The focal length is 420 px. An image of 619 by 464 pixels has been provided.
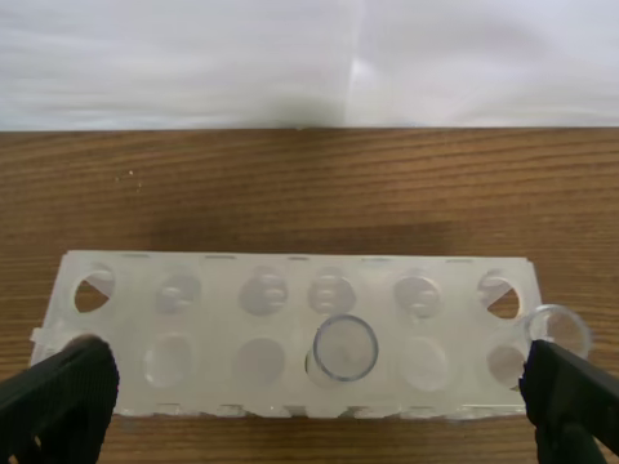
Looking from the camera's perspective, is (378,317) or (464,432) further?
(464,432)

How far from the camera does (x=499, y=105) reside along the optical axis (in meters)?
0.287

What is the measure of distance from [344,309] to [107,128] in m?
0.245

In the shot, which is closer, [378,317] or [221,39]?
[378,317]

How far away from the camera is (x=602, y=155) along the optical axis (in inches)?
11.67

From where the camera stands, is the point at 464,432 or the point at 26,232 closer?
the point at 464,432

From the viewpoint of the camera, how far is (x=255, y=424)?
21.9 centimetres

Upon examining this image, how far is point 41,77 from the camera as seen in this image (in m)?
0.268

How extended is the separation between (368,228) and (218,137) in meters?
0.127

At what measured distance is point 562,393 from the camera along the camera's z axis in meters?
0.077

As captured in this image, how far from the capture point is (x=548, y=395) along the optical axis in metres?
0.081

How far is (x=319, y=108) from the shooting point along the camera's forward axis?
0.290 m

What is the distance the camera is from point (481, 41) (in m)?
0.241

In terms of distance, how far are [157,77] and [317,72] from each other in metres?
0.100

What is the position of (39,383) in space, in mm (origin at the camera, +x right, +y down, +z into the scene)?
(-48, 27, 76)

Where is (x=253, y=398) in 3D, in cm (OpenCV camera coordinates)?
(-1.9, 5.6, 14.1)

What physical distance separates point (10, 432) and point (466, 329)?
13.2 centimetres
